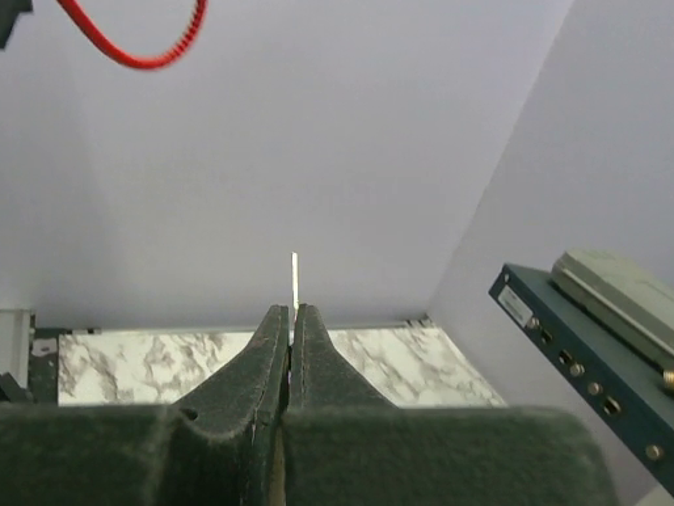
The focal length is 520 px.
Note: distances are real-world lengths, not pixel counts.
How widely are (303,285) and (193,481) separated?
35.02 inches

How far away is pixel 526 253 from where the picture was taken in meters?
0.903

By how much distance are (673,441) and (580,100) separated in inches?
22.52

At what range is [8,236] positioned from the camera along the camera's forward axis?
0.660 meters

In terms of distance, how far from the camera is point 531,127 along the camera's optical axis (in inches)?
35.27

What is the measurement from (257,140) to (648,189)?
0.552 m

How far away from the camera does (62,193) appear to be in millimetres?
658

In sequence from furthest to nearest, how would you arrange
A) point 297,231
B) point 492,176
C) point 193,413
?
point 492,176, point 297,231, point 193,413

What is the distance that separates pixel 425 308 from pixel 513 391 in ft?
0.864

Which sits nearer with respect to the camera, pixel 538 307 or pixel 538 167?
pixel 538 307

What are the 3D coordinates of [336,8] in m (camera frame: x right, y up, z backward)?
(-0.001, 0.322, -0.674)

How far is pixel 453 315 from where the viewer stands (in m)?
1.052

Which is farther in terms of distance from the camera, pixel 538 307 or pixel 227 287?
pixel 227 287

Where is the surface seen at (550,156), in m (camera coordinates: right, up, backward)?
(0.353, 0.160, -0.864)

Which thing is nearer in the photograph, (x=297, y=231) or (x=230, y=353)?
(x=230, y=353)

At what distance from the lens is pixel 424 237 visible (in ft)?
3.252

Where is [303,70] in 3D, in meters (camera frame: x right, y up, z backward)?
(-0.046, 0.251, -0.703)

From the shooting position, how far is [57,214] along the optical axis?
67.1 cm

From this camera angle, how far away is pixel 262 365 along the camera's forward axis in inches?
3.83

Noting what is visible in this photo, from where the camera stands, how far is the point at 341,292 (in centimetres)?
98.2

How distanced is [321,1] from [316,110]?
0.146m

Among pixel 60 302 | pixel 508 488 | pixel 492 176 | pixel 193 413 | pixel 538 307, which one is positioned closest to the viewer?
pixel 508 488

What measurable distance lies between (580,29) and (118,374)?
86.6cm
